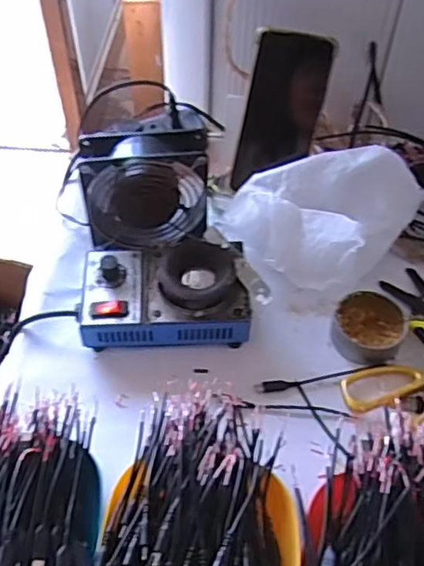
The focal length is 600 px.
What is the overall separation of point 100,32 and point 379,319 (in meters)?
1.283

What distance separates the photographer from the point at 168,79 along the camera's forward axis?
816 mm

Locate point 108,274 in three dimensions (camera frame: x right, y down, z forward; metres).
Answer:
(-0.094, -0.007, 0.542)

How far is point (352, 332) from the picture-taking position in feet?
1.778

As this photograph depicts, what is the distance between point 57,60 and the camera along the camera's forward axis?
1.278 m

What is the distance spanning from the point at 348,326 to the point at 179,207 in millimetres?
203

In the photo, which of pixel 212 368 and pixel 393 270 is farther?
pixel 393 270

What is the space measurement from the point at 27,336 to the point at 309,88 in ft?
1.171

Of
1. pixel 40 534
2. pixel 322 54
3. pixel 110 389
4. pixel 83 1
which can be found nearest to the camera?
pixel 40 534

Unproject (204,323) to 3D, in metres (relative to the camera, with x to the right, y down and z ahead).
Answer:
(-0.007, 0.035, 0.520)

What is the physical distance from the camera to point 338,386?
0.514 m

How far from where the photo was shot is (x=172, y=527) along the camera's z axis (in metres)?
0.391

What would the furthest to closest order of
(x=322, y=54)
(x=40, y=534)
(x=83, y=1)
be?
(x=83, y=1), (x=322, y=54), (x=40, y=534)

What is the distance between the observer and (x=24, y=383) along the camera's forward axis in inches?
18.28

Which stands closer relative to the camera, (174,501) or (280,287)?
(174,501)

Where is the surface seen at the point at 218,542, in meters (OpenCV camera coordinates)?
(0.004, 0.172, 0.393)

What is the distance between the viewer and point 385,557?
1.301ft

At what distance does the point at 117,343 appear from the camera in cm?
52.4

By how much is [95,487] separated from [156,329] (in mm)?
143

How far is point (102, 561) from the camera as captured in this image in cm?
39.2

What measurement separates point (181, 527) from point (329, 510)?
0.108 m

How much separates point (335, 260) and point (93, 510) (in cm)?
30.1

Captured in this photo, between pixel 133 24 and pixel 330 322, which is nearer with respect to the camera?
pixel 330 322
